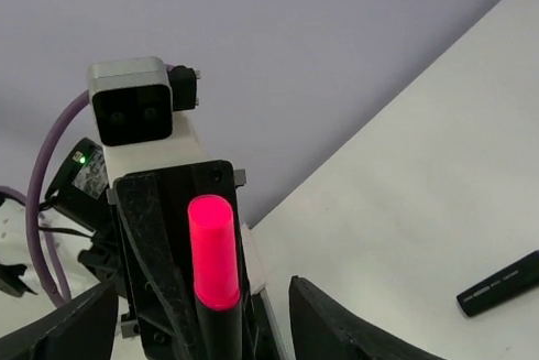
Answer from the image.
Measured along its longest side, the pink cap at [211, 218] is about 4.1 centimetres.
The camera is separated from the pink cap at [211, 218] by 14.1 centimetres.
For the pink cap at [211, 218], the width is 1.4 centimetres.
